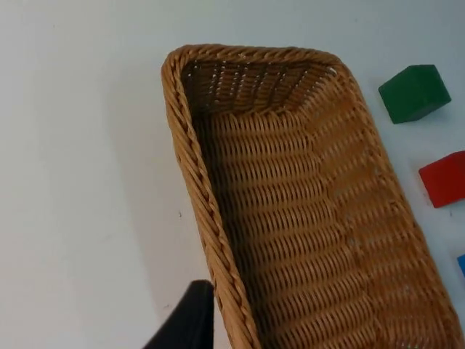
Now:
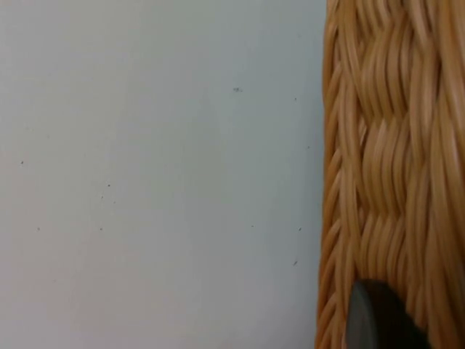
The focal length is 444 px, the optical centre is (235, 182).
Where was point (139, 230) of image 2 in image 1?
out of view
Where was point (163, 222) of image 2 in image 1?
out of view
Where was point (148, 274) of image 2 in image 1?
out of view
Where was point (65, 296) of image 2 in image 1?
out of view
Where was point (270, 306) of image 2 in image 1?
out of view
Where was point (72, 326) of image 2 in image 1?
out of view
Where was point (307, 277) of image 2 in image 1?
out of view
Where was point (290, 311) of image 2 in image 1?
out of view
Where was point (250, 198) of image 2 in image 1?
out of view
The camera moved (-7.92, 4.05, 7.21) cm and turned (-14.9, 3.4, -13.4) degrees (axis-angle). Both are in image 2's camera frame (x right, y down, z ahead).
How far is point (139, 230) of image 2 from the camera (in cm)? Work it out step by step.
In image 1: out of view, so can't triangulate
Estimated depth: about 23.1 cm
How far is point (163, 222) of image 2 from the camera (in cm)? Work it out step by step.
In image 1: out of view, so can't triangulate
Estimated depth: about 23.9 cm
